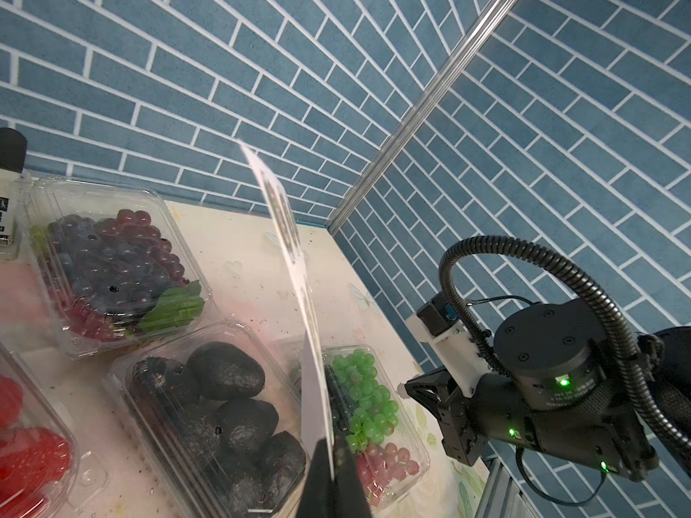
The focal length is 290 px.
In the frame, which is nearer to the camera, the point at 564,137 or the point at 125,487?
the point at 125,487

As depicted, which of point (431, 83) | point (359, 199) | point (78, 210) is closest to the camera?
point (78, 210)

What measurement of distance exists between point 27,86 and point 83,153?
9.3 cm

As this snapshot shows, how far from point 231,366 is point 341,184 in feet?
1.939

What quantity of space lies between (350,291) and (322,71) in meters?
0.434

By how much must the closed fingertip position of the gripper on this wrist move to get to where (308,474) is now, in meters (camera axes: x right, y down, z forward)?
(-0.004, -0.011, -0.030)

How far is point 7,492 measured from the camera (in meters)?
0.163

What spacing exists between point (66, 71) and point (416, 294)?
0.731 metres

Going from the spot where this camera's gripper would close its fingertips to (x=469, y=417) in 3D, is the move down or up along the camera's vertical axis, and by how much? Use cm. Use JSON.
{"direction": "down", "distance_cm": 8.4}

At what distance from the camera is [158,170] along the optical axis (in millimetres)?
503

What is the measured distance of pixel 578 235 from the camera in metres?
0.567

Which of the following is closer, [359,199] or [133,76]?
[133,76]

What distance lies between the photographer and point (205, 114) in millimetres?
483

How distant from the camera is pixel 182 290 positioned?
12.34 inches

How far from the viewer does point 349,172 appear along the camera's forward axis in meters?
0.788

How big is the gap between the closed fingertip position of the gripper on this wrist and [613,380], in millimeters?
182

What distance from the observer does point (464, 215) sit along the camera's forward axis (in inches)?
27.11

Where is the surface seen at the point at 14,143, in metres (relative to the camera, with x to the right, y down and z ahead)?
(-0.380, -0.125, 0.323)

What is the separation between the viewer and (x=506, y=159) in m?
0.637

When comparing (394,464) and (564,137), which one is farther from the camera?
(564,137)

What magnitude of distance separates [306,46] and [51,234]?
1.433 feet

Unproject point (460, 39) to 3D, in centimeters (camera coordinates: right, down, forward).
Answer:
(24.4, -43.8, 66.4)

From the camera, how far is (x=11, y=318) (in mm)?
264

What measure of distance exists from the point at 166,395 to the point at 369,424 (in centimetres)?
24.1

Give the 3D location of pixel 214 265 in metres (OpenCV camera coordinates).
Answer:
(-0.222, 0.012, 0.479)

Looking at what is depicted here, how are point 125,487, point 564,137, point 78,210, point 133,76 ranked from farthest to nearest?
point 564,137, point 133,76, point 78,210, point 125,487

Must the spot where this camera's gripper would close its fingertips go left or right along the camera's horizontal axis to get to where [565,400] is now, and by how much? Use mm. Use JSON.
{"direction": "right", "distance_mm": 140}
